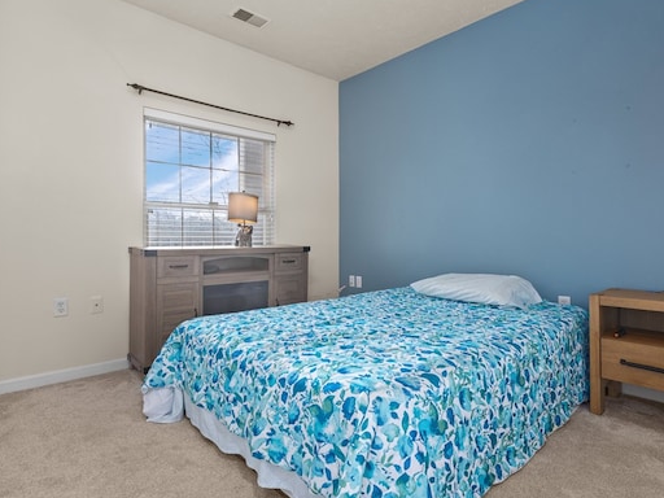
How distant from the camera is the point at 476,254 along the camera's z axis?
3.08 metres

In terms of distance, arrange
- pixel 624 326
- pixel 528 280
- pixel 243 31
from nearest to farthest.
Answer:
1. pixel 624 326
2. pixel 528 280
3. pixel 243 31

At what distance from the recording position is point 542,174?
2.70m

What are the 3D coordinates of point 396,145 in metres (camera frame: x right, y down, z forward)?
(0.60, -0.95, 3.68)

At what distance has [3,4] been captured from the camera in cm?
252

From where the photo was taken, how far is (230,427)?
1.65 metres

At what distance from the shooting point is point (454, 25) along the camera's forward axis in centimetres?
310

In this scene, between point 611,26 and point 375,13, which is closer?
point 611,26

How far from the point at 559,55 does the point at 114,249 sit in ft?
11.0

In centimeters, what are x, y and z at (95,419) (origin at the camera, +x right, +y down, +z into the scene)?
(-121, 88, 215)

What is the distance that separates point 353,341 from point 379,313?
0.62 meters

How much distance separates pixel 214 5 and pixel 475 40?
1.96 m

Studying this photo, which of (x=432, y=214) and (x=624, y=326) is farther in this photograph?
(x=432, y=214)

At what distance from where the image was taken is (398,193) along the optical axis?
144 inches

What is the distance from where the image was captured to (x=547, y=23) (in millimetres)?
2643

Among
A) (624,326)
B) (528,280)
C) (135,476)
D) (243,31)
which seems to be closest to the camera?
(135,476)

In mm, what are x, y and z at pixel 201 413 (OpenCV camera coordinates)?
(-605, 767, 1930)

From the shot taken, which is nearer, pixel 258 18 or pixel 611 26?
pixel 611 26

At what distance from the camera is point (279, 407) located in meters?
1.38

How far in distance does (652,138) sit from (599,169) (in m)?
0.31

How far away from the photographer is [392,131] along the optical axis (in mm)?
3713

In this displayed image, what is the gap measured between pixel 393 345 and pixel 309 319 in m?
0.60

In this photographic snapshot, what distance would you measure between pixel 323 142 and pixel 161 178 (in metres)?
1.66
